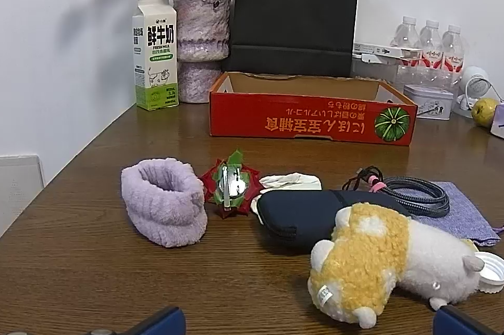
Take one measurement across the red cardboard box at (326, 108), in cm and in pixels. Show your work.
Actual span ≈ 32.5 cm
Edges: (210, 103), (416, 113)
Span in pixels = √((416 − 210)² + (113 − 103)²) = 206 px
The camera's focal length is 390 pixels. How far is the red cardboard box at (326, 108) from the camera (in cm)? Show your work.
Distance from the camera = focal length × actual span / span in pixels = 390 × 32.5 / 206 = 61.5 cm
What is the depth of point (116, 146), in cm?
54.1
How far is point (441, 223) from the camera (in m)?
0.390
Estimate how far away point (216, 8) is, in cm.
69.8
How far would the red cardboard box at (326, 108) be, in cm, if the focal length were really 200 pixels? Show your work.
Distance from the camera = focal length × actual span / span in pixels = 200 × 32.5 / 206 = 31.6 cm
